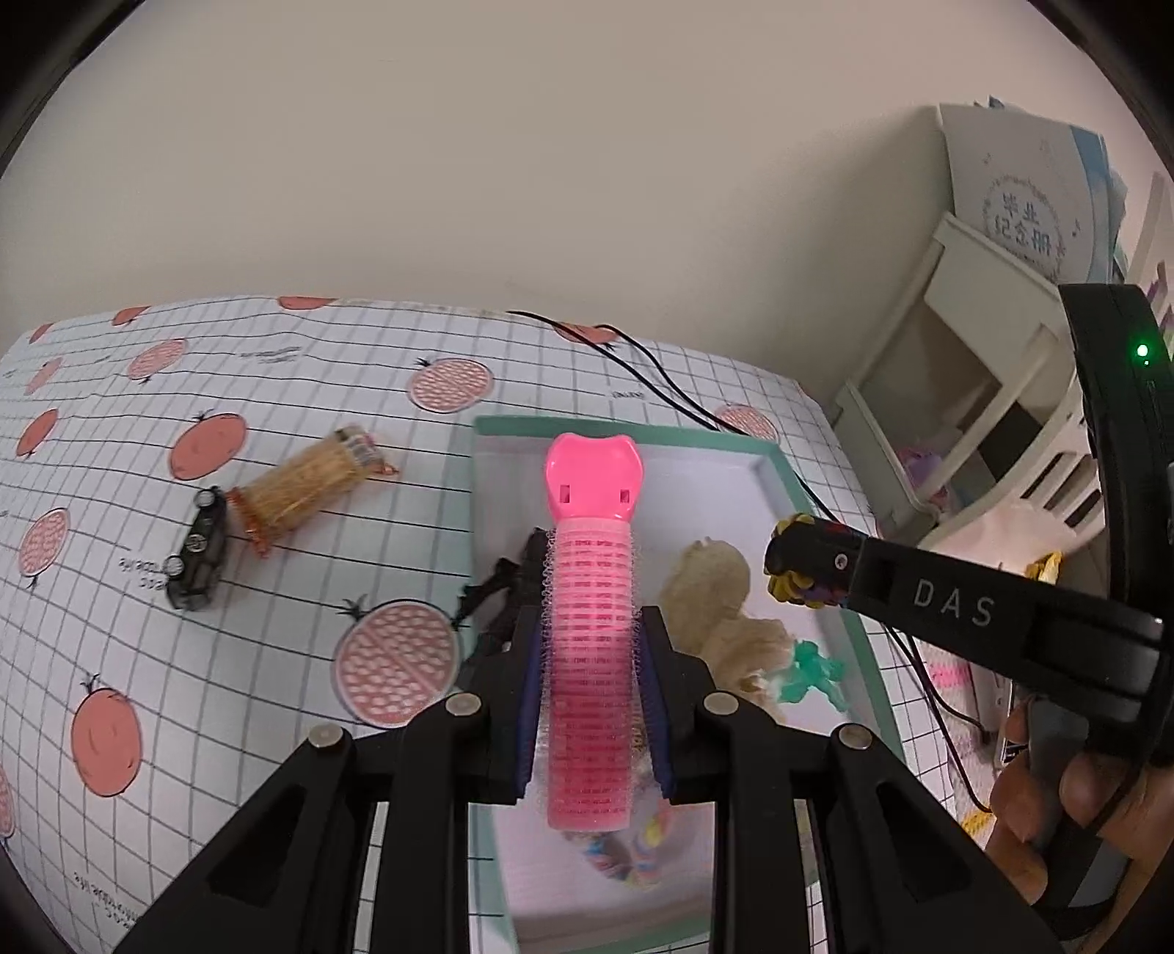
the pink roller near column 593, row 478 real width: 2.1 centimeters.
viewer distance to the black toy car: 17.1 centimeters.
direct distance the black toy car near column 202, row 541–the pink roller near column 593, row 478: 20.9 centimeters.
